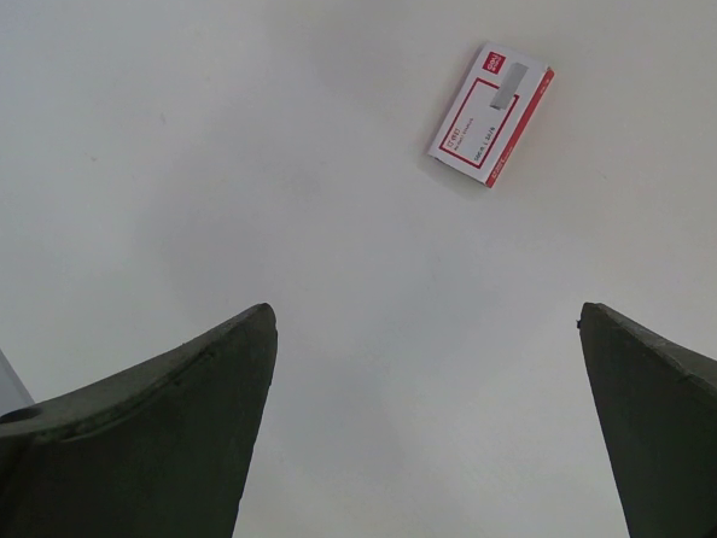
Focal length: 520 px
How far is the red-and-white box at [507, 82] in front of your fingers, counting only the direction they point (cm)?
16.5 cm.
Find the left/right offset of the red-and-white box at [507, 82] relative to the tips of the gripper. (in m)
Right: 0.041 m.
